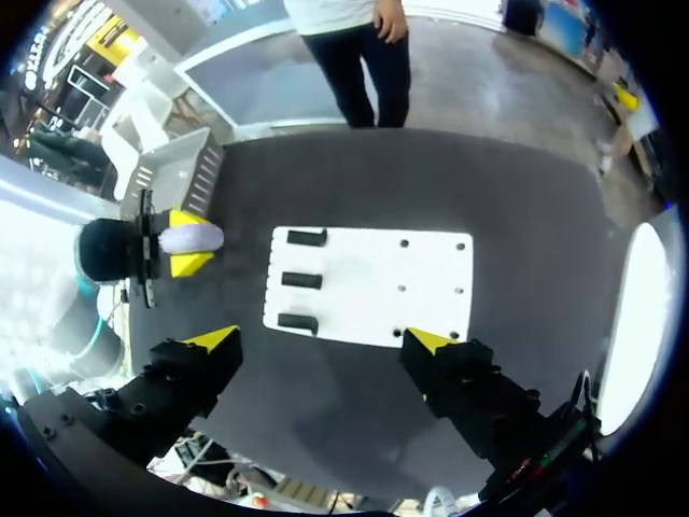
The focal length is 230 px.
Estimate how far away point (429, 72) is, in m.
1.093
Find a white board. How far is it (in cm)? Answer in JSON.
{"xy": [383, 288], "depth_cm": 29.4}
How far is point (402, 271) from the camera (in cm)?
29.1
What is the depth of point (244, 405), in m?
0.323
